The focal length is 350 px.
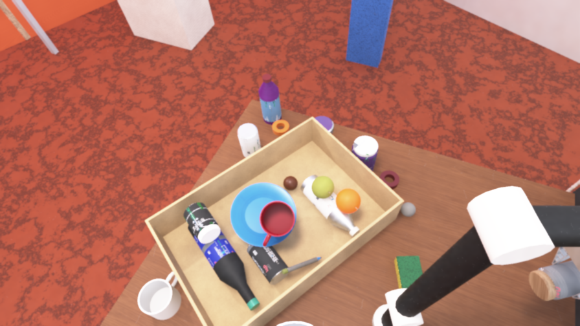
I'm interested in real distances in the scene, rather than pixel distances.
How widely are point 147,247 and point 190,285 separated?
0.973 m

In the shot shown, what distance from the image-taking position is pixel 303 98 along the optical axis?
2355 mm

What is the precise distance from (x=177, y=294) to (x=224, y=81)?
5.977 feet

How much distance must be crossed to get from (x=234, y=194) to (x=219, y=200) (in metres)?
0.050

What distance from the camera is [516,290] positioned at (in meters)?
0.926

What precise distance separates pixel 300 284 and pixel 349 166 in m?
0.414

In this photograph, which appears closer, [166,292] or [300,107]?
[166,292]

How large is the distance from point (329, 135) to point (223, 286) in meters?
0.550

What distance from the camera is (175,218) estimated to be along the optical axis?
1.038 meters

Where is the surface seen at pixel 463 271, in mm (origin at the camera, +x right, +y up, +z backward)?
(233, -146, -468)

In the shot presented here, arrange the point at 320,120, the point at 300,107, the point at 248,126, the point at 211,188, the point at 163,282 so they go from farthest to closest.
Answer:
the point at 300,107
the point at 320,120
the point at 248,126
the point at 211,188
the point at 163,282

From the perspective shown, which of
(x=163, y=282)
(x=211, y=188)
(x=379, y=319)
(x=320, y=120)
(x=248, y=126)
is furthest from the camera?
(x=320, y=120)

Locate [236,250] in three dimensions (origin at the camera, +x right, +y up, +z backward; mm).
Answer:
(-158, -259, -1027)

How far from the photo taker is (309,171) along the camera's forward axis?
1.167 meters

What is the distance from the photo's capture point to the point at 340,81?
2430mm

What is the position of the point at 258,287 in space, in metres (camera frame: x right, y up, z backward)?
(-0.087, -0.345, -0.964)

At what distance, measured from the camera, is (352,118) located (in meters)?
2.236

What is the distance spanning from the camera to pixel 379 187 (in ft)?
3.354

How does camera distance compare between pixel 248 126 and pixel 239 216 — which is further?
pixel 248 126

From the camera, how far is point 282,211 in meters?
0.986

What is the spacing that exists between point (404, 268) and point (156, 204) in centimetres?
147.3

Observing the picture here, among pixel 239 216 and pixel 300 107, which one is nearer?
pixel 239 216

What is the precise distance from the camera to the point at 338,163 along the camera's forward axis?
1165 mm
